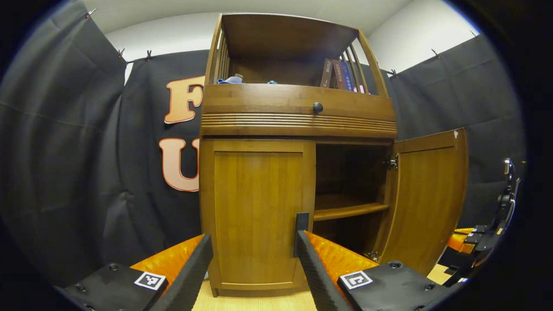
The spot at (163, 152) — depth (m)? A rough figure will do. 0.83 meters.
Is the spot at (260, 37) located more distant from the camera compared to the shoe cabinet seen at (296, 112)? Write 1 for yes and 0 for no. 1
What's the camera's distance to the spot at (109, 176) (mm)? 618 millimeters.
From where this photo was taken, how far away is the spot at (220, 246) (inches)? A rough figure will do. 16 inches.
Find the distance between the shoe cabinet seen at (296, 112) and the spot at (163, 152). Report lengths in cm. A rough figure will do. 77 centimeters.
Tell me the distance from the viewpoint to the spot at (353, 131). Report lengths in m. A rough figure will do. 0.44 meters.
